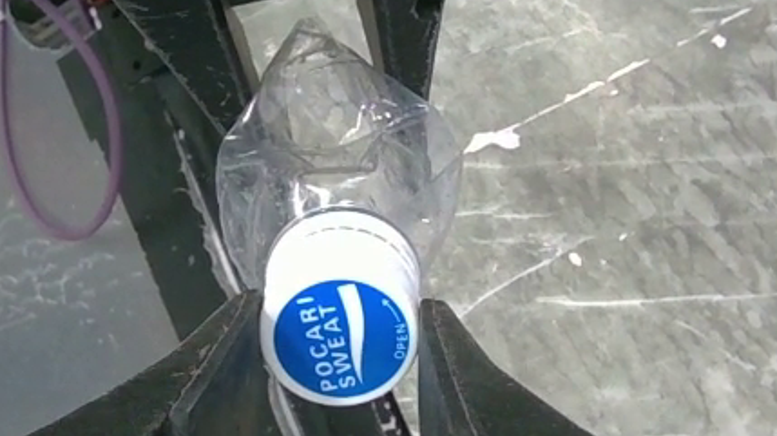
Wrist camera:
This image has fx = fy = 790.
The white cap located at (341, 272) is roughly 1 in across.
From the viewpoint of this photo, the bottle located at (341, 154) is 8 in away.
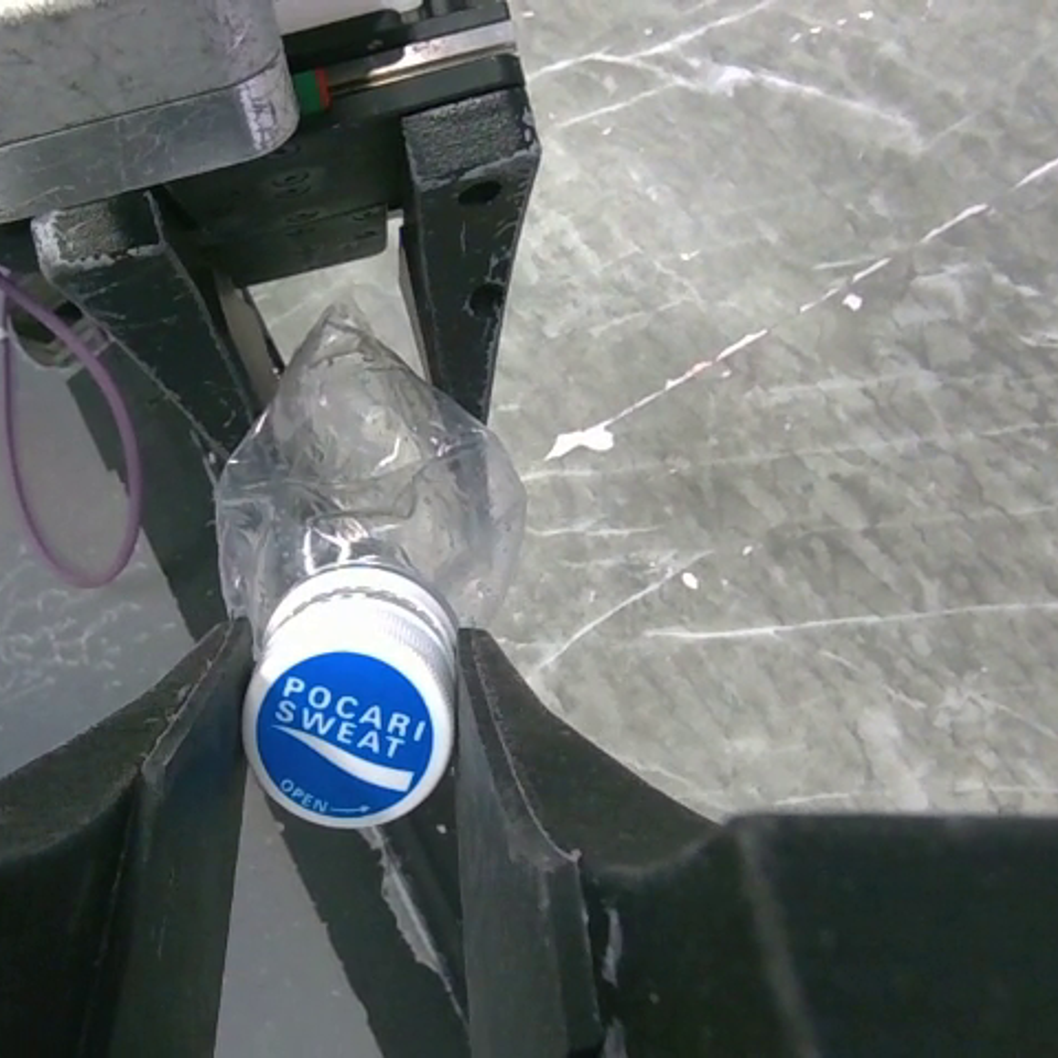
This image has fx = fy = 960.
The bottle located at (369, 486) is roughly 2 in across.
From the viewpoint of this photo, the cap located at (349, 721) is 5 in away.
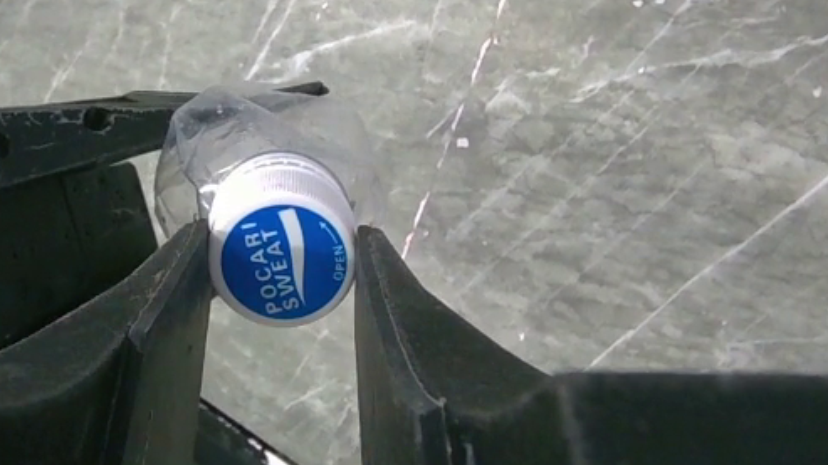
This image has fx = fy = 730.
From the viewpoint of this photo, the white cap is 5 in away.
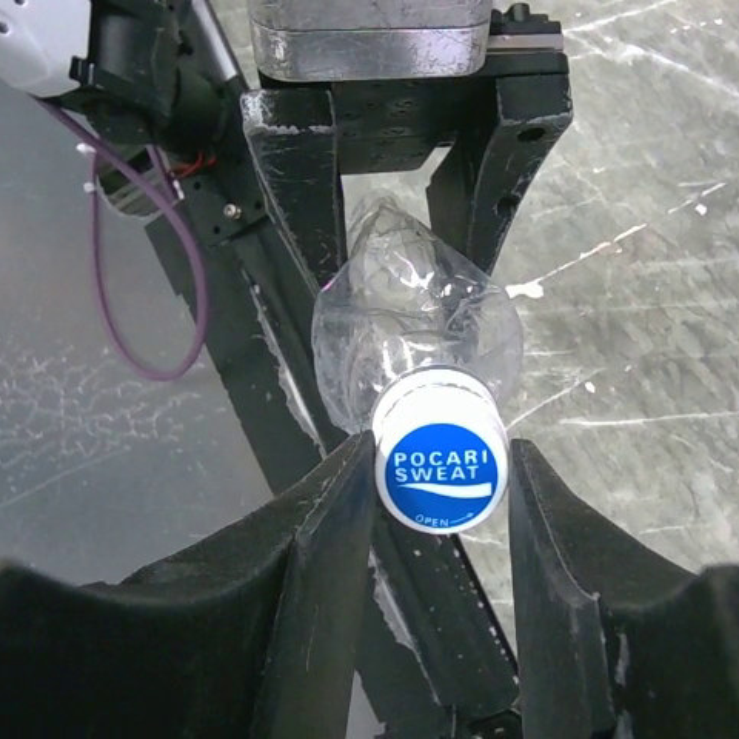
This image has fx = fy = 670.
From the viewpoint of this photo, the white cap is 6 in away.
